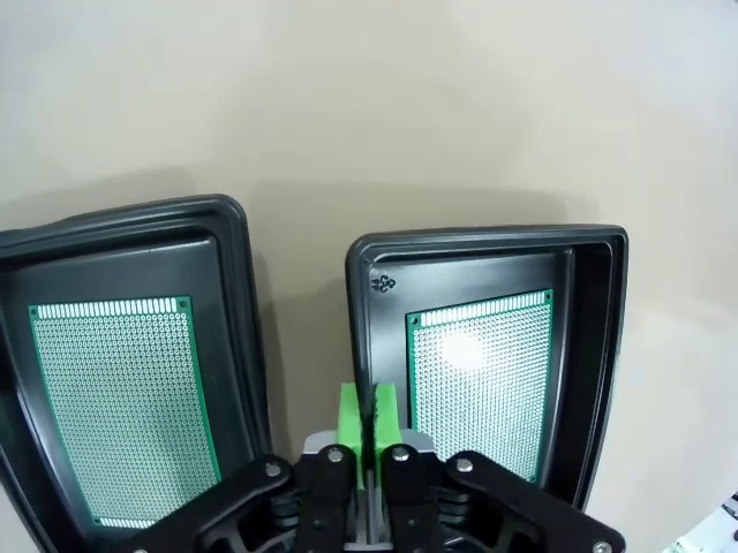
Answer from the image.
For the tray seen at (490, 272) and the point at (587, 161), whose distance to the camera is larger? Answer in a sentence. In this photo, of the tray seen at (490, 272) and the point at (587, 161), the more distant one is the point at (587, 161).
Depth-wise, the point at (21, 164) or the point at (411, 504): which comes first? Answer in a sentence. Out of the point at (21, 164) and the point at (411, 504), closest to the camera is the point at (411, 504).
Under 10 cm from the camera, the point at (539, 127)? no
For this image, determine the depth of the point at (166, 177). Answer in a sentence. The photo places the point at (166, 177) at a depth of 14.8 cm.
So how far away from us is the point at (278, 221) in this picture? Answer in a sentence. The point at (278, 221) has a depth from the camera of 16.2 cm.
